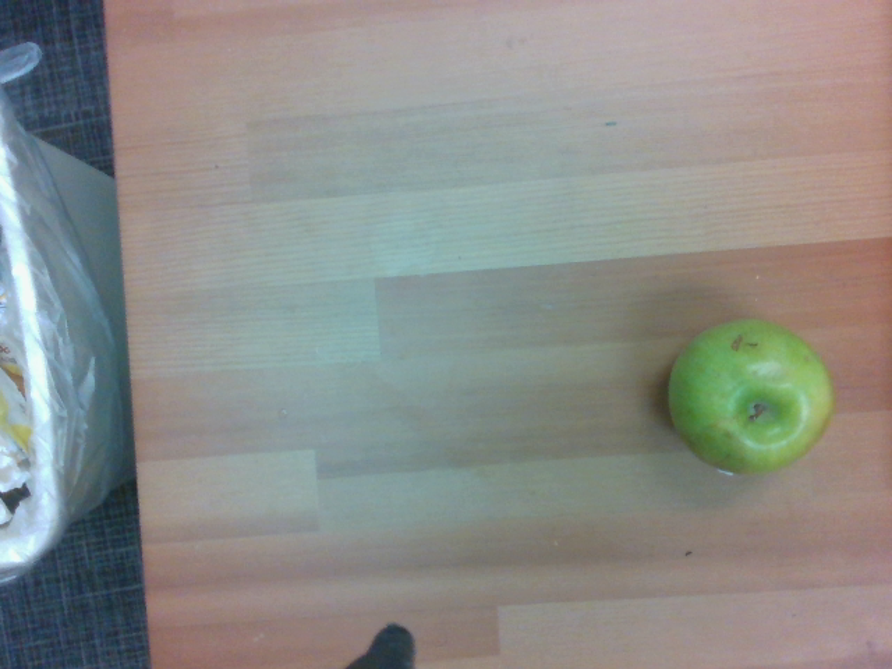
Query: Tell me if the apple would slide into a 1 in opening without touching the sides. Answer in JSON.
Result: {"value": false}
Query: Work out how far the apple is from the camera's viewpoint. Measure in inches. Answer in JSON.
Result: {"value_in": 14.0}
